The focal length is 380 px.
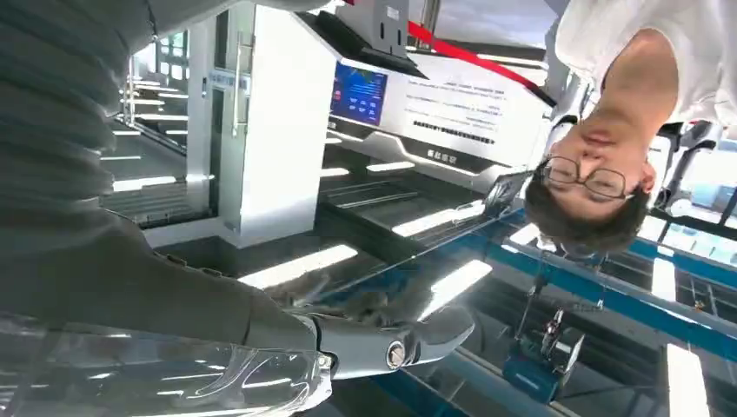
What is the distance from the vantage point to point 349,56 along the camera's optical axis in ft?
3.588

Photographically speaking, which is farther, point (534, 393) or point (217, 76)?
point (217, 76)

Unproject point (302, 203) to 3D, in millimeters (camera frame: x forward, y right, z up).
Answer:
(4010, -696, 84)

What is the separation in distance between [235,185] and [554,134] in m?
2.703

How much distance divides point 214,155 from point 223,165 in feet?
0.862

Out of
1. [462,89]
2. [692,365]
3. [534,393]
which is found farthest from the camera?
[462,89]

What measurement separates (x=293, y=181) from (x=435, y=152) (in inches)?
180.89

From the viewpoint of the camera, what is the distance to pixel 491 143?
709.3 cm

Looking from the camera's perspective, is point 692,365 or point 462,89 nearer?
point 692,365

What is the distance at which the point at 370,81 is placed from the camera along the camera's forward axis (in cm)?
789.6

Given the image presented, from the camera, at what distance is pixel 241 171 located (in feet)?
10.978

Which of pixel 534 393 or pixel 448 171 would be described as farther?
pixel 448 171

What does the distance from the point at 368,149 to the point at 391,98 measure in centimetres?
119.1

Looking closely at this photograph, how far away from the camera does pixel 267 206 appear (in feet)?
12.005

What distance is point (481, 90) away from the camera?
6.950m

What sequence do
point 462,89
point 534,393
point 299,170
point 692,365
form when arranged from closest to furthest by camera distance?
1. point 534,393
2. point 692,365
3. point 299,170
4. point 462,89

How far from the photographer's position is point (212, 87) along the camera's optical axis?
3422 mm

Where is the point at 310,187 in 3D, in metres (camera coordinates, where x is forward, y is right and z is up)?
(4.012, -0.613, 0.260)

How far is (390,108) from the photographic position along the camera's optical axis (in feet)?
26.449

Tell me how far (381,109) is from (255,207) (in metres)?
5.289

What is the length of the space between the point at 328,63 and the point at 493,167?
14.833 feet

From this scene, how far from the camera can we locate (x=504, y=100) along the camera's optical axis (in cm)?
677.3

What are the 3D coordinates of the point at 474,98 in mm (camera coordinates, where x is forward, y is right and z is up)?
(7051, 2001, 2124)
